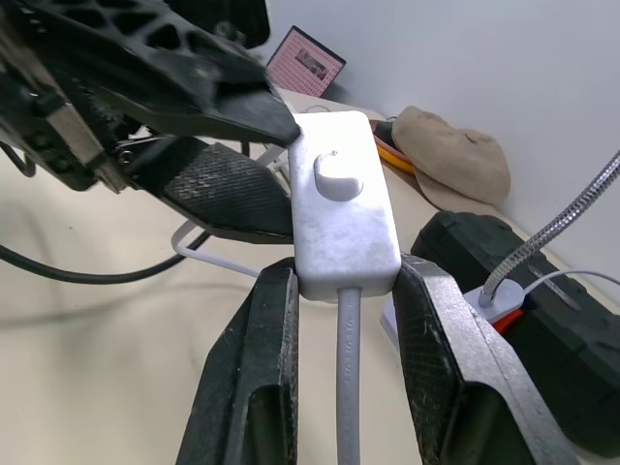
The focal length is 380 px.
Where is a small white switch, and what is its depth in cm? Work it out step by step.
Position in the image: (339, 184)
Opposite edges: (324, 153), (346, 200)
Span in pixels = sqrt((346 - 324)^2 + (200 - 153)^2) = 52 px
True span: about 1.4 cm
Depth = focal length * true span / span in pixels = 380 * 1.4 / 52 = 10.2 cm
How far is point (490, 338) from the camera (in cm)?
6.5
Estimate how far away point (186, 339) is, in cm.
22.6
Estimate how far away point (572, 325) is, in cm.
30.0
